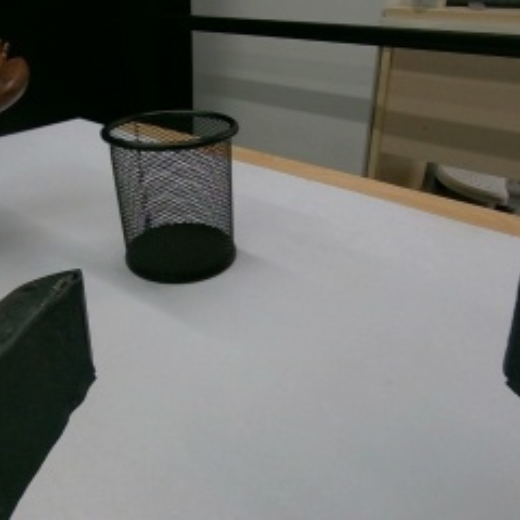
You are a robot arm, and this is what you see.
Input: Is a right pan the correct fix for the cup being off-centre?
Output: no
Input: Which side should I shove the cup from, left or right, so it slides out of the frame across the more distant side edge?
Output: left
